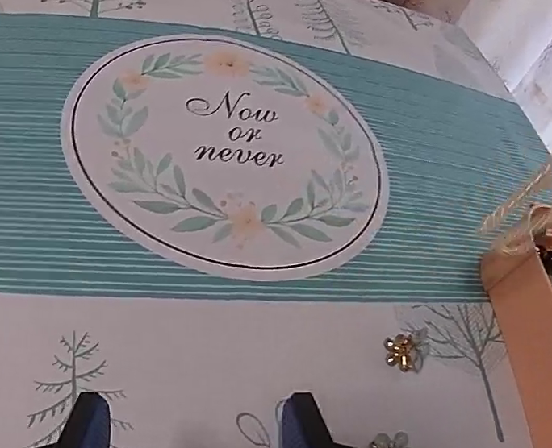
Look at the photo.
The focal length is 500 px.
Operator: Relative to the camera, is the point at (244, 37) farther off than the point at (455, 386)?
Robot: Yes.
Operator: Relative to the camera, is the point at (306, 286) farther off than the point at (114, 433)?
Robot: Yes.
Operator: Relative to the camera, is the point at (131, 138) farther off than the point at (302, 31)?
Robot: No.
